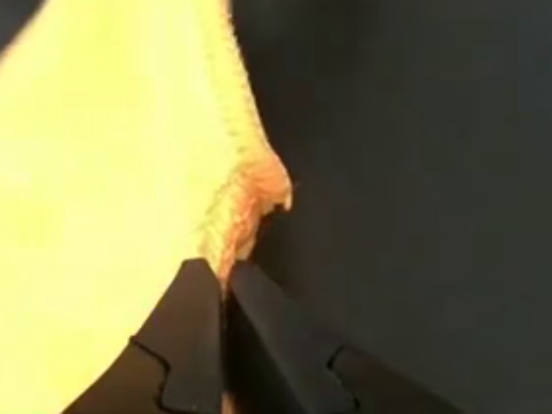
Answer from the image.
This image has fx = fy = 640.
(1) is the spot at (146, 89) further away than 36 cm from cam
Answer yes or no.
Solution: no
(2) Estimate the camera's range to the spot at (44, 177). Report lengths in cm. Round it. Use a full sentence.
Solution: The range from the camera to the spot at (44, 177) is 24 cm.
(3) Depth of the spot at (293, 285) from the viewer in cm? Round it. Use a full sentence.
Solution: As far as I can tell, the spot at (293, 285) is 23 cm from the camera.
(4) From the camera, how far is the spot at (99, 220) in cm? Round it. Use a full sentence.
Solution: The distance between the lens and the spot at (99, 220) is 23 cm.
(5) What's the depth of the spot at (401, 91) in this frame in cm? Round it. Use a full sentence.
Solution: The z-distance from the camera to the spot at (401, 91) is 25 cm.
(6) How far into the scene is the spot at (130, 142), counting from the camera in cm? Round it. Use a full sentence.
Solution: The estimated depth of the spot at (130, 142) from the camera is 24 cm.
